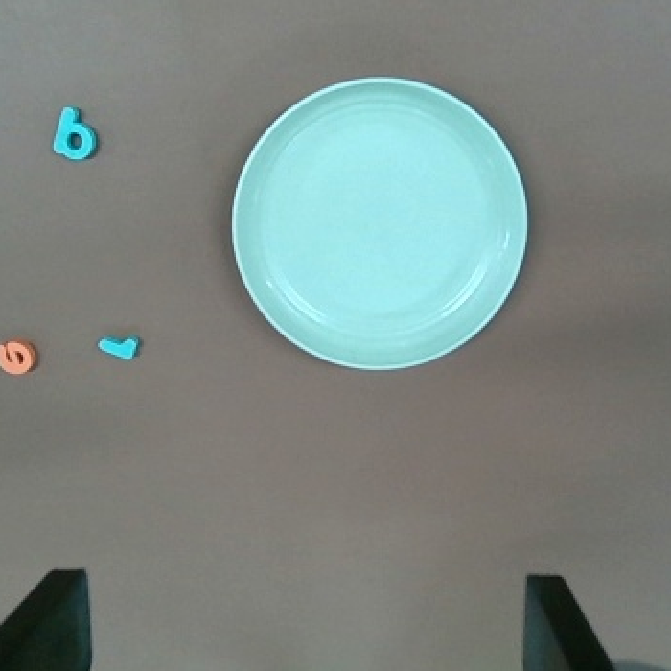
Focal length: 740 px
Shift the hand to face the pale mint-green plate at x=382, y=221: how much over and up or down? A rough figure will do. Write numbers in words. Three centimetres to the right and nine centimetres up
how far in front of the tool tip is the pale mint-green plate, along the approach
A rough figure will do. Write numbers in words. Thirty-seven centimetres
